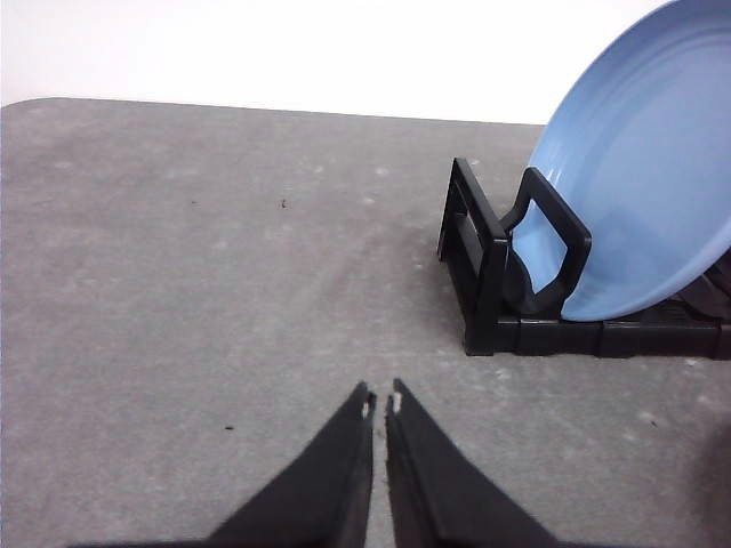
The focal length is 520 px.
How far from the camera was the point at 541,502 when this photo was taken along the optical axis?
9.11 inches

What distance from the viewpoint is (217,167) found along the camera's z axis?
0.52 metres

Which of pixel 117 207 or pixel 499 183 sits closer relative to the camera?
pixel 117 207

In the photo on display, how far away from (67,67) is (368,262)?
0.53m

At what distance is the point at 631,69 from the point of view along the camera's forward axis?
13.68 inches

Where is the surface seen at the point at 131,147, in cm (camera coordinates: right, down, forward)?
(-26.1, -13.2, 54.7)

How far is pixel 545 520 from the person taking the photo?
0.738ft

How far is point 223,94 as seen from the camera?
26.78 inches

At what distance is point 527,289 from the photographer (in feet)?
1.08

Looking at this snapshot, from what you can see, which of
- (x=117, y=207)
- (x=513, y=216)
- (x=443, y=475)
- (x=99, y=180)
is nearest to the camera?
(x=443, y=475)

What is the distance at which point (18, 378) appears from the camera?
0.884 ft

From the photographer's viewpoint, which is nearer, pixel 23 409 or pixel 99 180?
pixel 23 409

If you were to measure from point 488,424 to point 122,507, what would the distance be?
17.1cm

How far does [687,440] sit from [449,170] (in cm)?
36.5

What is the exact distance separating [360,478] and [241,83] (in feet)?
2.20

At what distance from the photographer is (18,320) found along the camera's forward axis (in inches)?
12.10

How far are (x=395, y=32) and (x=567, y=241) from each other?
45.2cm

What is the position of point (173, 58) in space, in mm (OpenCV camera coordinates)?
(-260, -270, 655)

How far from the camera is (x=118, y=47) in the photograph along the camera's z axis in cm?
64.6

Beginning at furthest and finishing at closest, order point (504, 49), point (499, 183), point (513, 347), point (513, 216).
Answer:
point (504, 49), point (499, 183), point (513, 216), point (513, 347)

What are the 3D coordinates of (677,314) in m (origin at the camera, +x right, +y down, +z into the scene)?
(0.186, 0.026, 0.327)

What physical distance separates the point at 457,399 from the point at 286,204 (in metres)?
0.26

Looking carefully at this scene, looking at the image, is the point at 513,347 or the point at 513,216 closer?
the point at 513,347
